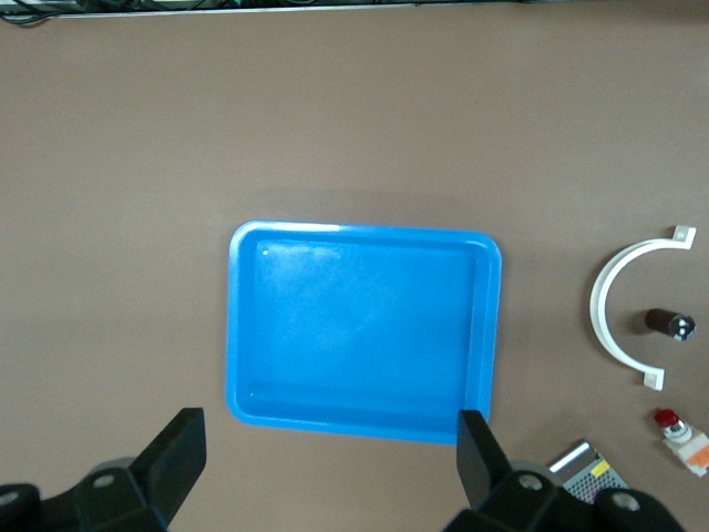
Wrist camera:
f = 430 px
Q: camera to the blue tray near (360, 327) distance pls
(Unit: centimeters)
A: 56.0 cm
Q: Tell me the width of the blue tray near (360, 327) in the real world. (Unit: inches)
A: 13.2 in
